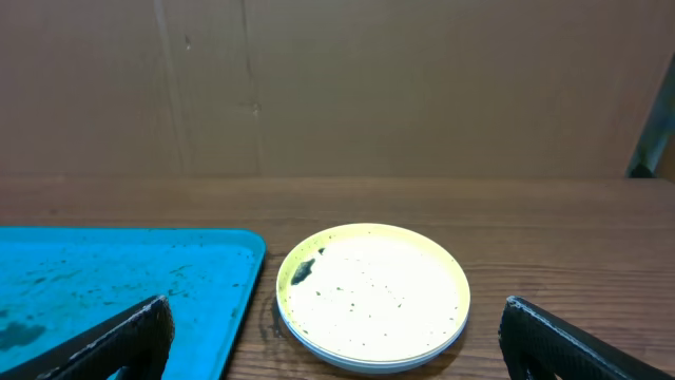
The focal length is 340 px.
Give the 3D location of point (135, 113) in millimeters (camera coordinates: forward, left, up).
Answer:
(601, 352, 133)

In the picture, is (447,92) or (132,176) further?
(132,176)

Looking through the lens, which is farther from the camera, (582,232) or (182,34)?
(182,34)

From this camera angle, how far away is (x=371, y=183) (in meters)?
0.588

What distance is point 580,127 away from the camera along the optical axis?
550mm

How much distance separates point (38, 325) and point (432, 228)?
43.9cm

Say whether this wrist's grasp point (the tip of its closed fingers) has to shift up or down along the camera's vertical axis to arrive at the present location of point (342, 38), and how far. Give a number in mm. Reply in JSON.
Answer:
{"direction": "up", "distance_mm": 267}

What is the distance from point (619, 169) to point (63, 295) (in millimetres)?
811

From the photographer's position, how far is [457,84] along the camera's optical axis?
54.0 cm

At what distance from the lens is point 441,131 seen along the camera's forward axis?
57.2 cm

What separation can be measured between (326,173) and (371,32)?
0.801ft

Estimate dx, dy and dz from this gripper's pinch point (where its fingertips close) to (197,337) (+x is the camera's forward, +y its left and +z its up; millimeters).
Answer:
(207, 121, -97)

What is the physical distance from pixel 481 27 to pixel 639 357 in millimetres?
440

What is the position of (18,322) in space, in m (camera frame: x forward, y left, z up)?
(0.322, 0.299, -0.127)

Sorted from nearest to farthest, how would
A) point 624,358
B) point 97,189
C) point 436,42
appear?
point 624,358
point 436,42
point 97,189

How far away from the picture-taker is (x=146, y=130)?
0.613 meters

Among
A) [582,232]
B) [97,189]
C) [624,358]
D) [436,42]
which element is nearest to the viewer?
[624,358]

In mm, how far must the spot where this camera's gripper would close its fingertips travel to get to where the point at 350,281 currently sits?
265

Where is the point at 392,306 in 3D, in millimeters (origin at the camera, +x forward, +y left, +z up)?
(322, -55, -111)

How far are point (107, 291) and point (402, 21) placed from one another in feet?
1.699

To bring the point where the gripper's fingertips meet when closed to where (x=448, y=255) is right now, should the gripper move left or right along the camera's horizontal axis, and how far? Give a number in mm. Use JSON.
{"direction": "right", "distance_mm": 119}

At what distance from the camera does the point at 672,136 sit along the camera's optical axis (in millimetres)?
545

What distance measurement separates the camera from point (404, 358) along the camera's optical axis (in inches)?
10.01

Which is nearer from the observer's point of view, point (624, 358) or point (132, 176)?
point (624, 358)

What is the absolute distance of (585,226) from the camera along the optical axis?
17.62 inches

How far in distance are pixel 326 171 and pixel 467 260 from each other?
0.302 meters

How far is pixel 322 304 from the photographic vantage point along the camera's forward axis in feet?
1.069
